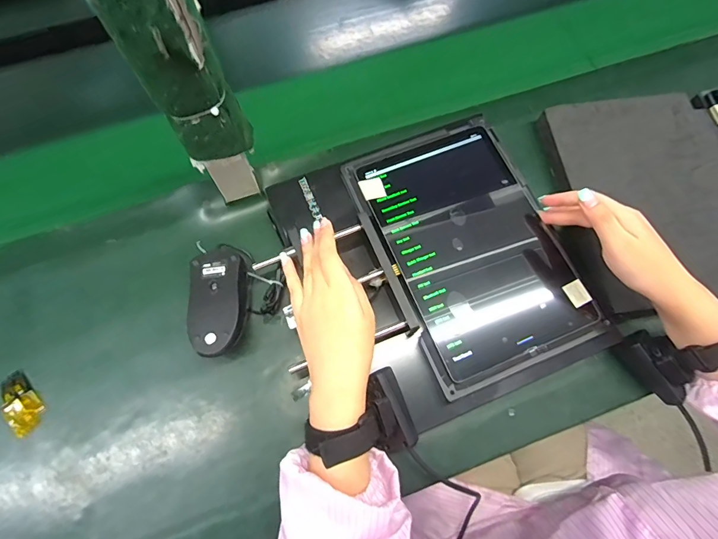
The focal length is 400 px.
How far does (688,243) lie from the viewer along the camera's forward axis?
446mm

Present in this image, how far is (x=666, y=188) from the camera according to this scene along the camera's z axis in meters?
0.465

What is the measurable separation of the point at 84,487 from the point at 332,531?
261 mm

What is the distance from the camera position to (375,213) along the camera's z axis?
1.420ft

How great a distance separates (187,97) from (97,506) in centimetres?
38.4

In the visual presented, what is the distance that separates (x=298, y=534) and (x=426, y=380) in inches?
6.93

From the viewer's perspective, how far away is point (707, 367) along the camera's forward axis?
0.363 m

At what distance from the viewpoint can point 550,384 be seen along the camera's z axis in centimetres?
40.8

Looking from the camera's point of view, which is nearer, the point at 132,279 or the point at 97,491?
the point at 97,491

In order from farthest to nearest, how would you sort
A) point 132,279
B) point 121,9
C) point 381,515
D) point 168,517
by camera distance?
point 132,279 → point 168,517 → point 381,515 → point 121,9

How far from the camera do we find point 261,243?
0.462 meters

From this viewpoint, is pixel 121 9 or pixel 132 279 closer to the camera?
pixel 121 9

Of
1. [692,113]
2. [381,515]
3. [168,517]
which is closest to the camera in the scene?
[381,515]

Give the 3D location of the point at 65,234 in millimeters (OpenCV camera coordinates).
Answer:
(-340, -40, 458)

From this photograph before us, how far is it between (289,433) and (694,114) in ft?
2.018

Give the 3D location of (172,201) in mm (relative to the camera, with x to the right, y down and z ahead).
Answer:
(-221, -80, 467)

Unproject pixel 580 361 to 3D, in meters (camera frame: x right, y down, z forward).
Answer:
(0.234, 0.097, 0.417)

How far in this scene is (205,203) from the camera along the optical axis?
46.2cm

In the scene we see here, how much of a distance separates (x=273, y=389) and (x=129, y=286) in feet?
0.673

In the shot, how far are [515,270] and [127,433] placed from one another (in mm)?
427

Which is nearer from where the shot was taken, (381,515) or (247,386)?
(381,515)

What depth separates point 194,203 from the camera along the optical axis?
46.4cm

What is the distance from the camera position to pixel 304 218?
45.0 cm
